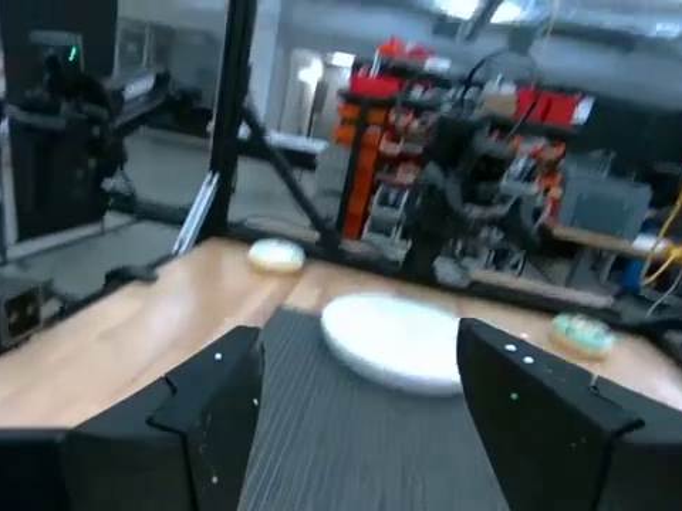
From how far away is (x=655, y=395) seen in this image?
56.1 cm

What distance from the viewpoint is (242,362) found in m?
0.081

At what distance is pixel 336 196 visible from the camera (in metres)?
2.841

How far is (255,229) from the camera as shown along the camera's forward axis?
82.2cm

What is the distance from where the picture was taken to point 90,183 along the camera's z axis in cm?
79.5

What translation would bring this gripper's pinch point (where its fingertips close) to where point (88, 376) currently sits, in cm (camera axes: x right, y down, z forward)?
(-21.5, 8.2, 26.4)

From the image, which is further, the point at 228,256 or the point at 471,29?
the point at 471,29

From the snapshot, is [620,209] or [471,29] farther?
[471,29]

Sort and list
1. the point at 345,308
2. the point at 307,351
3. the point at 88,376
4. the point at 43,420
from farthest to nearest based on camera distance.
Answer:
1. the point at 345,308
2. the point at 307,351
3. the point at 88,376
4. the point at 43,420

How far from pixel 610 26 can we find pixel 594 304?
3763mm

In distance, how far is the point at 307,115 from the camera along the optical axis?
4289 millimetres

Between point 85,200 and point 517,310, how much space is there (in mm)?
761

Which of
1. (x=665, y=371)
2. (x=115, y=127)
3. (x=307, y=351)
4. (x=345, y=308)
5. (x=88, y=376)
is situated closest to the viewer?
(x=88, y=376)

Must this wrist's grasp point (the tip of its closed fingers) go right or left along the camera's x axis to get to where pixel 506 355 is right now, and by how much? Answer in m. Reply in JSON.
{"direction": "right", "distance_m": 0.025}

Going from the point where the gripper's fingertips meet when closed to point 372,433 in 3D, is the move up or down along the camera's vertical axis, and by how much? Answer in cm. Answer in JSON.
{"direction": "down", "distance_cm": 12.8}

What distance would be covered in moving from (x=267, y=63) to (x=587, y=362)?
4237mm

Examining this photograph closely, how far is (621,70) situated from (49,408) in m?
4.417

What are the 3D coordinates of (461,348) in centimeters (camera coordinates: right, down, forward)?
(2.7, 2.1, 10.6)

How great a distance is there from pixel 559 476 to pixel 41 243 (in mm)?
2955

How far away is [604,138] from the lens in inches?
149.69

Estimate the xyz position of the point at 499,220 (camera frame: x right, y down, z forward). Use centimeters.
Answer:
(19.8, -4.4, 59.5)

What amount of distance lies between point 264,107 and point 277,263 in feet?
13.092

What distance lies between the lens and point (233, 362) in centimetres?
7.9

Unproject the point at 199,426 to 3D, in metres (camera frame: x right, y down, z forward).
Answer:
(-0.019, 0.023, 0.062)

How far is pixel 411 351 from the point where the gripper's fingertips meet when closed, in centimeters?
41.6

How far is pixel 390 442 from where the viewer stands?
1.235ft
